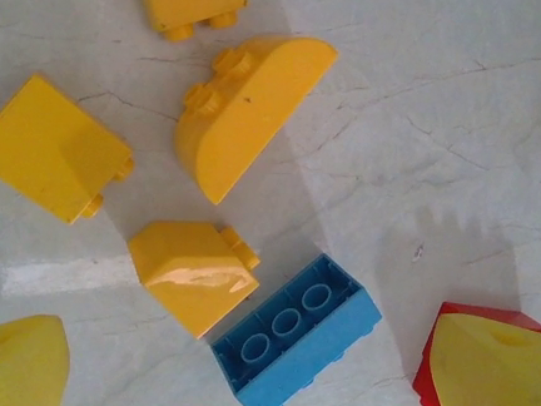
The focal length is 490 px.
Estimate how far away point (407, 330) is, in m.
0.25
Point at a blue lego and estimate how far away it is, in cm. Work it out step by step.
Location: (271, 356)
Endpoints: (232, 388), (359, 283)
Apparent size = √((359 − 232)² + (388 − 283)²) = 165 px
True size ≈ 6.3 cm
Distance from the camera = focal length × true size / apparent size = 490 × 6.3 / 165 = 18.7 cm
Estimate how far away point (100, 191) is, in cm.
16.0
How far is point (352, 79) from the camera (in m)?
0.20
